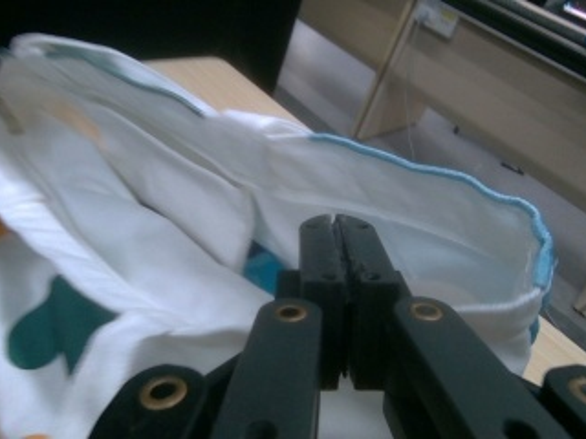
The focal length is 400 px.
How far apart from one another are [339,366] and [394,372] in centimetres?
1.2

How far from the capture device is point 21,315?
26.1cm

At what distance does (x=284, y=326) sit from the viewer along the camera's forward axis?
6.7cm

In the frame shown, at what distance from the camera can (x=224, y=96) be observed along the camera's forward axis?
0.61 m

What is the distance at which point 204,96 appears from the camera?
0.59m

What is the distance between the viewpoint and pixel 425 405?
57mm

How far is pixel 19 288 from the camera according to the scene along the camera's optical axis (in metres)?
0.27

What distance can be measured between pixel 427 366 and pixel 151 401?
0.128 feet

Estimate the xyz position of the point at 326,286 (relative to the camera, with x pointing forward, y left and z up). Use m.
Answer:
(0.079, -0.007, -0.013)

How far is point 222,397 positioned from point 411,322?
33mm

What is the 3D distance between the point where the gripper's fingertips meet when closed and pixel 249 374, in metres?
0.06

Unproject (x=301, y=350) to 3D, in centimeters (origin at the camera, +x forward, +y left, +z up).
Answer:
(6.1, -0.1, -2.0)

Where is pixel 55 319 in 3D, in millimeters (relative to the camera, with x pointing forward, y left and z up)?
(263, 157, -66)

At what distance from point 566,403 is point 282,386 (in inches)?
1.49

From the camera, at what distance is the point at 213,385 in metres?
0.06

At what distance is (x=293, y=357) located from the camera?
0.195 feet

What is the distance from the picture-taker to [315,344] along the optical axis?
0.06 metres
